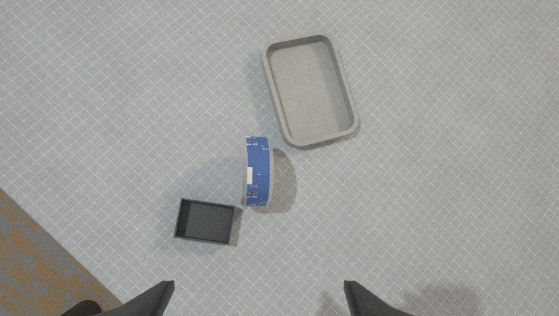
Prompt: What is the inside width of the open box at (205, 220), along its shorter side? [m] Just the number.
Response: 0.045

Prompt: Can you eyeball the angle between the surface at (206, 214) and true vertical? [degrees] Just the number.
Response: 90

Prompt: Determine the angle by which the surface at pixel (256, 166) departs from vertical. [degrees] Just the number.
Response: 88

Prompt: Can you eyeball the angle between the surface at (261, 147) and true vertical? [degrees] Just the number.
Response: 56

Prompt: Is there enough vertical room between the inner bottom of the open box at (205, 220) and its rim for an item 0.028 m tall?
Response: no

